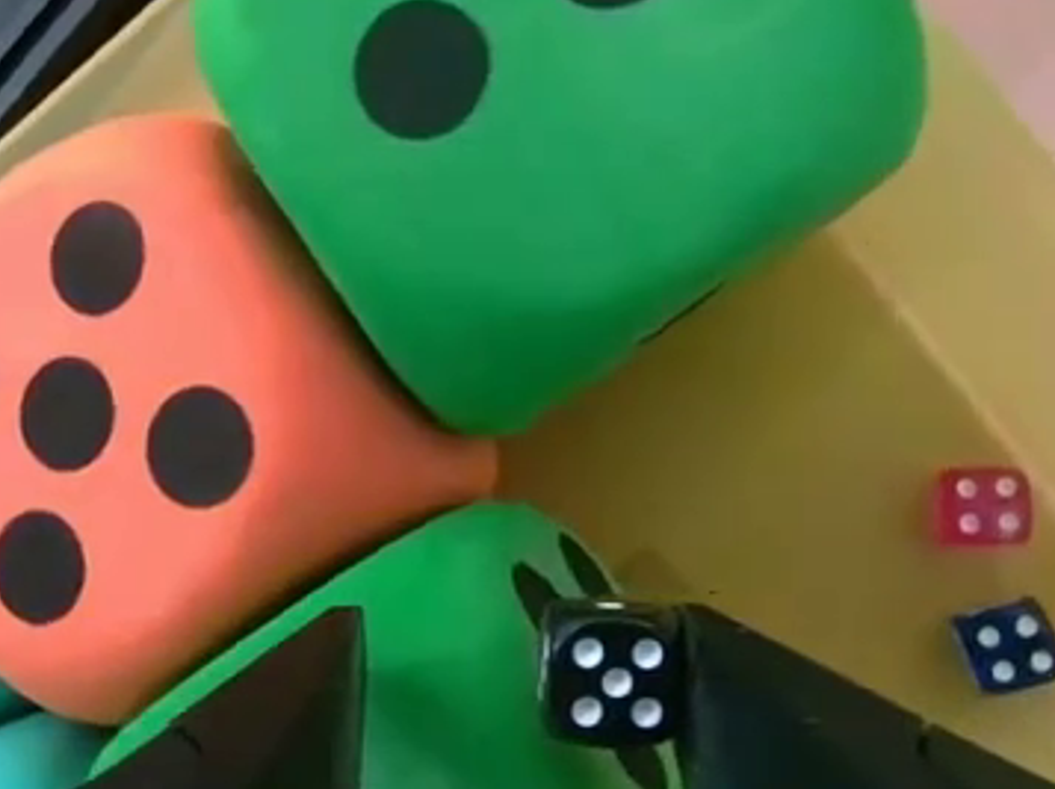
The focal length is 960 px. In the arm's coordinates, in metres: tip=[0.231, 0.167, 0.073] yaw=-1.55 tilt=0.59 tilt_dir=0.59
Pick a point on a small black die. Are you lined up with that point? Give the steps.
Small black die: pixel (613, 675)
Where the gripper would land: (532, 637)
Offset right in the image ≈ 0.011 m
Offset up in the image ≈ -0.004 m
Image right, in the arm's axes = (cos(yaw), sin(yaw)) = (cos(-1.55), sin(-1.55)) = (0.021, -1.000)
Image up, in the arm's axes = (-sin(yaw), cos(yaw)) = (1.000, 0.021)
Move = offset right × image right + offset up × image up = 0.011 × (0.021, -1.000) + (-0.004) × (1.000, 0.021) = (-0.004, -0.011) m
Goal = tip + move = (0.231, 0.167) + (-0.004, -0.011) = (0.227, 0.156) m
Length of the move = √((-0.004)² + (-0.011)²) = 0.012 m
Lined up (within 0.02 m)? 0.012 < 0.02, so yes
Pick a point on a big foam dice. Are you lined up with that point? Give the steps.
Big foam dice: pixel (119, 418)
Where the gripper would land: (532, 637)
Offset right in the image ≈ -0.058 m
Offset up in the image ≈ 0.030 m
Image right, in the arm's axes = (cos(yaw), sin(yaw)) = (cos(-1.55), sin(-1.55)) = (0.021, -1.000)
Image up, in the arm's axes = (-sin(yaw), cos(yaw)) = (1.000, 0.021)
Move = offset right × image right + offset up × image up = -0.058 × (0.021, -1.000) + 0.030 × (1.000, 0.021) = (0.029, 0.059) m
Goal = tip + move = (0.231, 0.167) + (0.029, 0.059) = (0.260, 0.226) m
Length of the move = √(0.029² + 0.059²) = 0.066 m
Lined up (within 0.02 m)? 0.066 ≥ 0.02, so no
